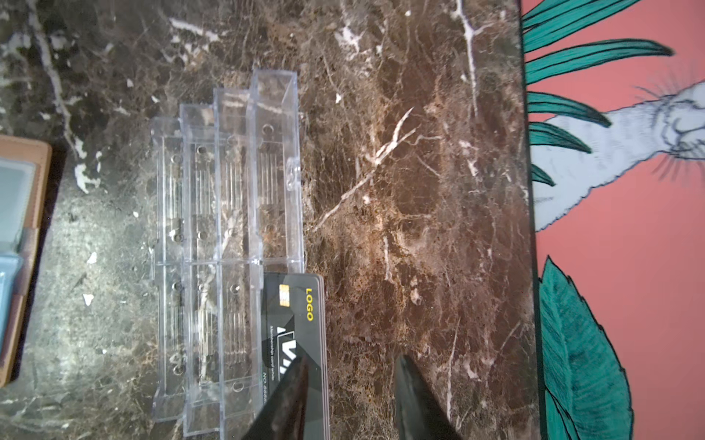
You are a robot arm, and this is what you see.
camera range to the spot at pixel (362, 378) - 9.5 inches
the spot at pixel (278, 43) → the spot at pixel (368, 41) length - 3.8 inches
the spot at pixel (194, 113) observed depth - 8.4 inches
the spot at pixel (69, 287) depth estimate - 7.1 inches
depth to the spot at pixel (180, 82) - 8.3 inches
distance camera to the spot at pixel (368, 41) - 10.5 inches
